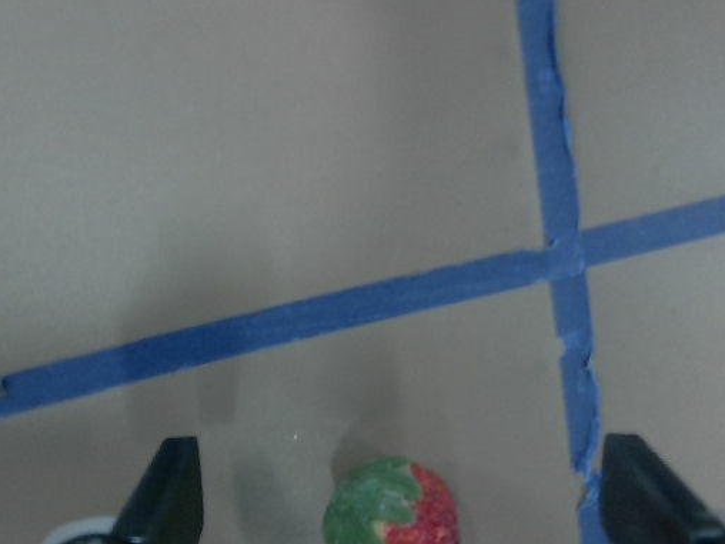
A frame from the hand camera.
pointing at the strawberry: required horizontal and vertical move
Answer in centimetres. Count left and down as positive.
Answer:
(0.2, 1.1)
